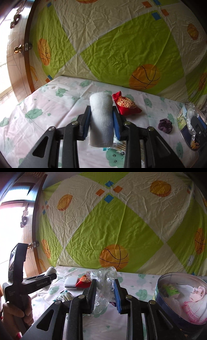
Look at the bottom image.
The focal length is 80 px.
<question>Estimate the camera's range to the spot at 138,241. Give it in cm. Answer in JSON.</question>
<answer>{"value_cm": 31.9}</answer>
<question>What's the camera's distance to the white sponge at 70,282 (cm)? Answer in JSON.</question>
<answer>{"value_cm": 29.7}</answer>
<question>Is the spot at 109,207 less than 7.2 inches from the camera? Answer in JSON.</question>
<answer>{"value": false}</answer>
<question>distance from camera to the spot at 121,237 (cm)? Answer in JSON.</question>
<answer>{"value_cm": 33.5}</answer>
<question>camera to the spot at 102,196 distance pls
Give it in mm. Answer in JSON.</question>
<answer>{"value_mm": 294}</answer>
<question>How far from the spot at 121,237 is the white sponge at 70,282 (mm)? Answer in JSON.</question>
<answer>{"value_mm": 289}</answer>
